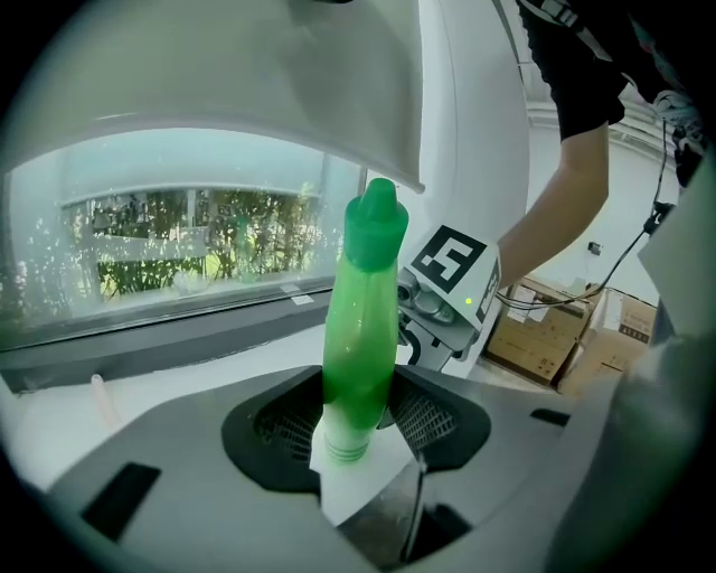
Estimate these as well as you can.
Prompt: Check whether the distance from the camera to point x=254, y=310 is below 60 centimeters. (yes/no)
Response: Yes

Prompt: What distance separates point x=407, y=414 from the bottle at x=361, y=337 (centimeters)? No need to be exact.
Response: 6

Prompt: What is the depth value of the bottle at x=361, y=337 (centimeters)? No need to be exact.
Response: 9

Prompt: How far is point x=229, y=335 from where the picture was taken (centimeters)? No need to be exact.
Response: 24

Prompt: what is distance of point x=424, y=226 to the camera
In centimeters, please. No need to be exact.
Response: 35

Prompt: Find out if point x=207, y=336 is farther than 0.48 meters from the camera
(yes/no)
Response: No

